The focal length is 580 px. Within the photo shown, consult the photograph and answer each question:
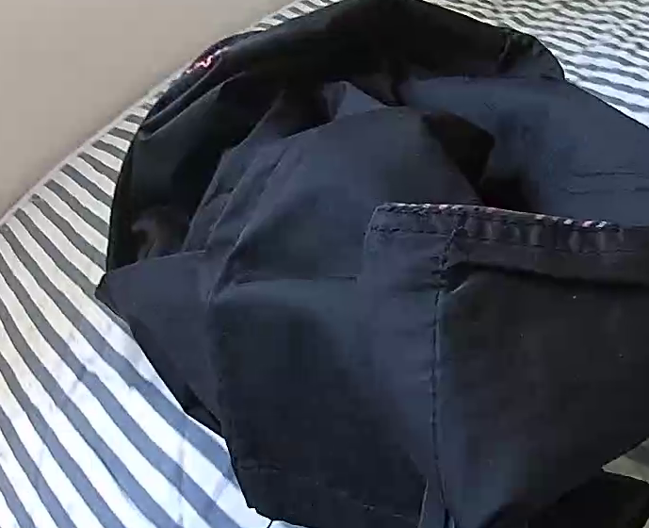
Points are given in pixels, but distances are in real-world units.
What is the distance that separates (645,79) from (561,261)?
0.41m

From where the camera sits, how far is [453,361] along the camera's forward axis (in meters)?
0.09

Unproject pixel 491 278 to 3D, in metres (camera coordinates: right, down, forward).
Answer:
(0.025, 0.002, 0.088)

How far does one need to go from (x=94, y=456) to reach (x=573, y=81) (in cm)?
42.4

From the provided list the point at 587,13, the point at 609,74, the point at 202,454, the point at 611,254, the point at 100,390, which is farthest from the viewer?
the point at 587,13

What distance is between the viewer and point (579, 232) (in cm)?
8.6

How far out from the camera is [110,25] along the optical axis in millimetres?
560

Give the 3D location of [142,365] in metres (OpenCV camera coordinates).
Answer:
(-0.108, 0.055, 0.329)

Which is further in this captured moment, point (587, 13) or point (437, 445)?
point (587, 13)

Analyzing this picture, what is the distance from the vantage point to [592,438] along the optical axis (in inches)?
3.42

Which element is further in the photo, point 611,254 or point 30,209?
point 30,209

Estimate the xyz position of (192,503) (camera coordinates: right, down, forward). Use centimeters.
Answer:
(-6.6, 10.8, 25.5)

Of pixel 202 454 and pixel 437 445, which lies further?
pixel 202 454

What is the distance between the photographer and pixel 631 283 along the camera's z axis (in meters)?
0.09

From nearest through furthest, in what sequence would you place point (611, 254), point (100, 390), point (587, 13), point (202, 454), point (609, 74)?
point (611, 254), point (202, 454), point (100, 390), point (609, 74), point (587, 13)

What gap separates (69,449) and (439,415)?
28.1 centimetres

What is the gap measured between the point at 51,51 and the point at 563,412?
1.963ft

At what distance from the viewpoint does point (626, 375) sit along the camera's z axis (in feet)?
0.28

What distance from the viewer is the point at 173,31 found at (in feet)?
2.02

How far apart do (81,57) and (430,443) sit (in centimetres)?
59.3

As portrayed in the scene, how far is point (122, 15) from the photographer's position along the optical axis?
56.6cm

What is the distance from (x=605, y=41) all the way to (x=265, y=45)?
377mm

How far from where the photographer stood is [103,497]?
0.27m
